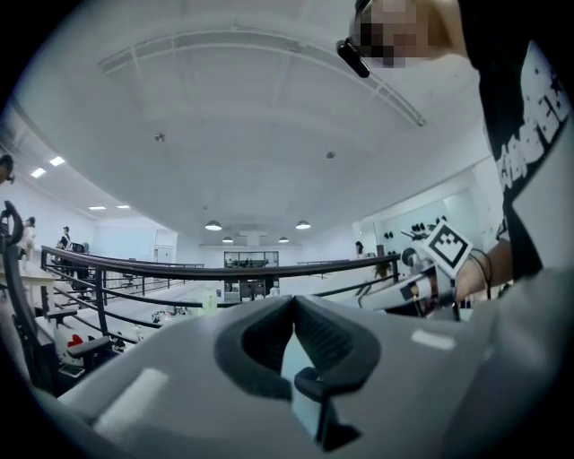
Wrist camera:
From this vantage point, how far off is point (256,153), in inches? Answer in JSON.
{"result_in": 117.8}
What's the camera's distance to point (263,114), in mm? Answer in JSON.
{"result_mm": 2030}
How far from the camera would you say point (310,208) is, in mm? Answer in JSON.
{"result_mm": 5927}
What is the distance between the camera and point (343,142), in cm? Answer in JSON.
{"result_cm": 271.3}
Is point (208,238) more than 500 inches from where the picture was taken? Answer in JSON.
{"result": false}
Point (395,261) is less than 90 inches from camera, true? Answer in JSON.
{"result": true}
